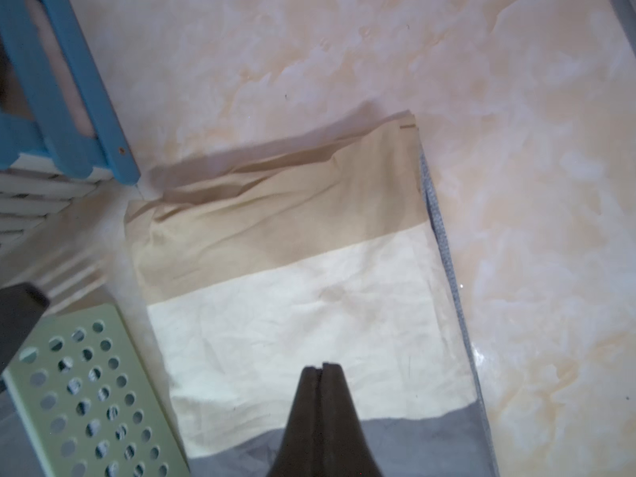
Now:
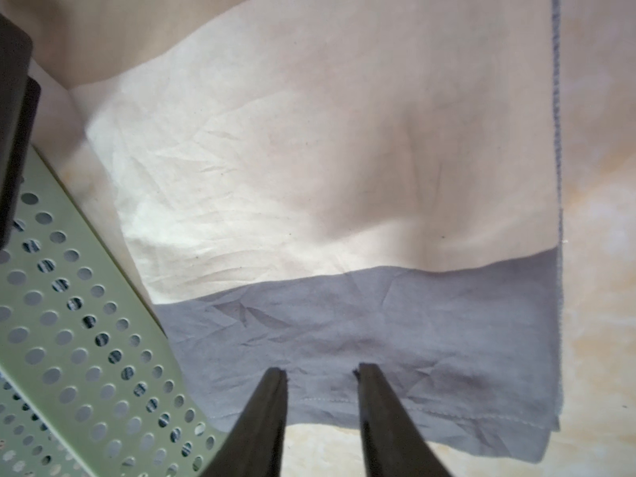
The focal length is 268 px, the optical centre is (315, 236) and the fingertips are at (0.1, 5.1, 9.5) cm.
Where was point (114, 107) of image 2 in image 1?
[198, 307]
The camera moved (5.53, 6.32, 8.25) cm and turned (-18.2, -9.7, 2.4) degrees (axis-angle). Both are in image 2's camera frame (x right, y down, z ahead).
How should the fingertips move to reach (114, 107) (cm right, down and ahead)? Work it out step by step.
Match in image 1: (198, 307)
Lens distortion: small
Corrected for the turn = (198, 307) rotated by (18.2, 9.7, -2.4) degrees = (253, 222)
Parallax in x = 253 - 114 = 139 px
Pixels from centre = 253 - 315 = -62 px
Depth = (focal length * move right - pixels from centre * move ahead) / parallax = (268 * 5.53 - (-62) * 8.25) / 139 = (1482.04 - (-511.5)) / 139 = 1993.54 / 139 = 14.3 cm
Right of the camera ≈ -10.8 cm
Down from the camera ≈ -6.4 cm
From the fingertips = (right, down, depth) - fingertips = (-10.8, -6.4, 14.3) - (0.1, 5.1, 9.5) = (-10.9, -11.5, 4.8) cm
Between the fingers? no
